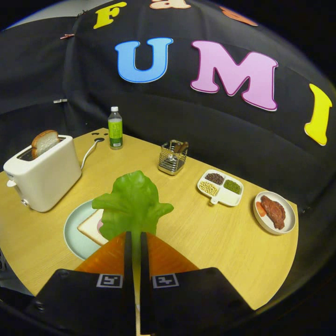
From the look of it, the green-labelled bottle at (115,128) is 22.9 inches from the camera.
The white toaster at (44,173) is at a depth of 10.7 inches.
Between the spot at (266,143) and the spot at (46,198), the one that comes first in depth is the spot at (46,198).
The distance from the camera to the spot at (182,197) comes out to 17.6 inches.
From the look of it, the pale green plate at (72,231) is 10.0 inches from the camera.
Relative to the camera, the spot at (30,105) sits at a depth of 24.2 inches.
